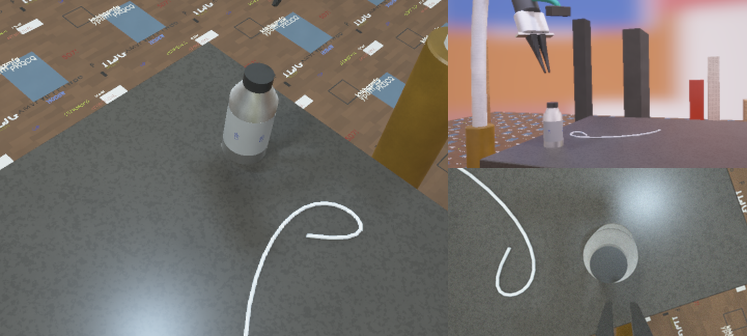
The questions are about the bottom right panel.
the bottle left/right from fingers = 0.2 centimetres to the left
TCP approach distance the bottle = 7.6 centimetres
